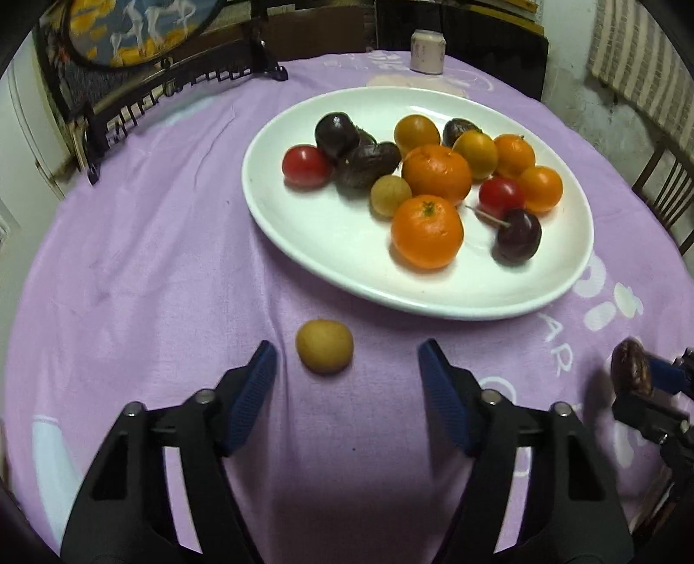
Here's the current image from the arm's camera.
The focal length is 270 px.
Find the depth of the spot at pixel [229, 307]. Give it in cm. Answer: 13.4 centimeters or so.
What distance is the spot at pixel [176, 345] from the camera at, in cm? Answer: I'd estimate 12.1 centimeters.
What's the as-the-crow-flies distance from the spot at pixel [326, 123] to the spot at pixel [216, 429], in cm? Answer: Approximately 16.4 centimeters.
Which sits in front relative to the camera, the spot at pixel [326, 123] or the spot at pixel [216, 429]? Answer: Looks like the spot at pixel [216, 429].
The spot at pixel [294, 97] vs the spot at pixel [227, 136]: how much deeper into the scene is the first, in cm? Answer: The spot at pixel [294, 97] sits 6.0 centimeters further back.
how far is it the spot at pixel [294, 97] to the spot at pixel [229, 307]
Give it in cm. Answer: I'd say 31.3 centimeters.
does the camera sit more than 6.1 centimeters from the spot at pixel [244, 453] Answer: Yes
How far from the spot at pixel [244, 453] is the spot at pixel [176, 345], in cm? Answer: 6.9 centimeters or so.
